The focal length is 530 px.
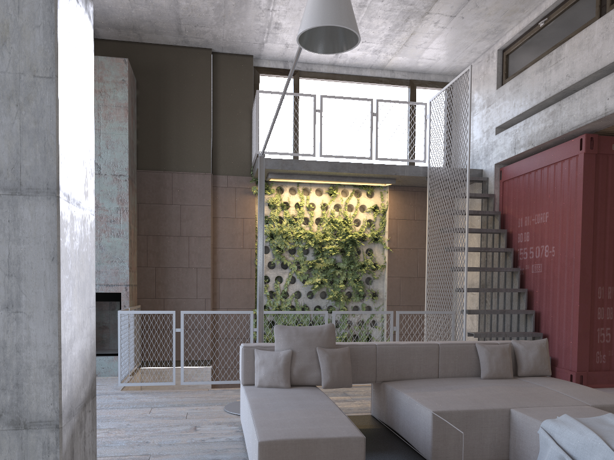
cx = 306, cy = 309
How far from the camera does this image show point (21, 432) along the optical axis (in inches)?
64.7

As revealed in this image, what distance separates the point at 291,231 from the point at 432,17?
12.4 ft

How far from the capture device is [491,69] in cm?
826

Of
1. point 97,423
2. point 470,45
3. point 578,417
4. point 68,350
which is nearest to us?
point 68,350

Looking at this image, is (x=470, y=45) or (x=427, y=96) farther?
(x=427, y=96)

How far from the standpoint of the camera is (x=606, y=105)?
5.84m

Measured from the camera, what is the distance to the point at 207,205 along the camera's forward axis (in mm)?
8498

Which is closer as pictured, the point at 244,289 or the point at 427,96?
the point at 244,289

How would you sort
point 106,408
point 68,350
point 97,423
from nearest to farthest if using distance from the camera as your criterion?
point 68,350 → point 97,423 → point 106,408

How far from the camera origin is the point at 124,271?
756 cm

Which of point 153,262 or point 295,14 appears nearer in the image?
point 295,14

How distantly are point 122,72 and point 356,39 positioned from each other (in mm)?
5033

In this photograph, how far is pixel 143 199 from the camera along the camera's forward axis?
8.32 m

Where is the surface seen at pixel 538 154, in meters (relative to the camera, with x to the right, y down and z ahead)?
(3.18, -2.12, 7.21)

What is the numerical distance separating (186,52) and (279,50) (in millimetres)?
1477

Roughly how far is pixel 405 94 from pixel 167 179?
442 centimetres

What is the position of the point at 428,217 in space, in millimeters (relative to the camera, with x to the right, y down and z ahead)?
(1899, -1432, 8225)

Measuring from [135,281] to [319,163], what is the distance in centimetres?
338

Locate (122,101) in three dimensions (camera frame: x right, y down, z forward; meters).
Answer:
(-2.62, -2.95, 7.45)

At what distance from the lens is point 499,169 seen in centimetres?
818

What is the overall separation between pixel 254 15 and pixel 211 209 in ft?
9.46

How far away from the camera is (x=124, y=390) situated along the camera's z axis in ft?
21.6

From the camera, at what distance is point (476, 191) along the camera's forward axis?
28.6ft
